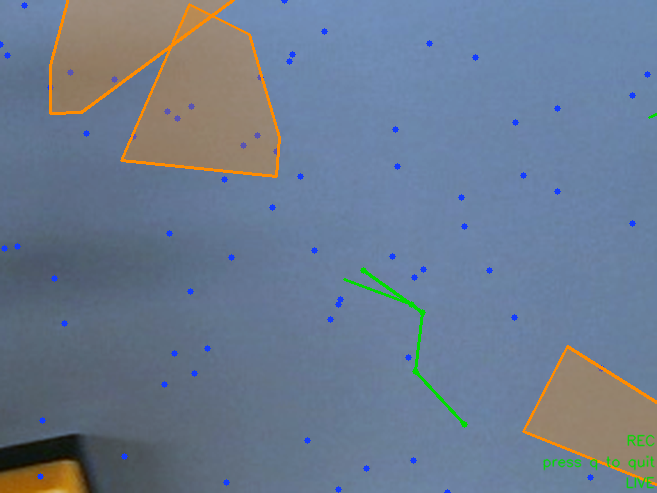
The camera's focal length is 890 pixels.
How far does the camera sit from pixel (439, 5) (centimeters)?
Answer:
49.3 cm
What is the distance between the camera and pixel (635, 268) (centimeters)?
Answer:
55.7 cm
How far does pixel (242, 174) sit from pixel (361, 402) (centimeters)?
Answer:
16.5 cm
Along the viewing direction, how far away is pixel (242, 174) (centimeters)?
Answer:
50.8 cm
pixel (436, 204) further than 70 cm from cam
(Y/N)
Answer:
N
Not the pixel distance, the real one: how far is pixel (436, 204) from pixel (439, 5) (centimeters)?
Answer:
11.3 cm
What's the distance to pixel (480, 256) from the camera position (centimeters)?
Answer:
54.2 cm
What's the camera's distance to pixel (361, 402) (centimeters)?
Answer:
56.3 cm
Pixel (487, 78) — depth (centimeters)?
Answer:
50.9 cm
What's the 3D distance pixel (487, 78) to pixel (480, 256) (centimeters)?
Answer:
10.5 cm
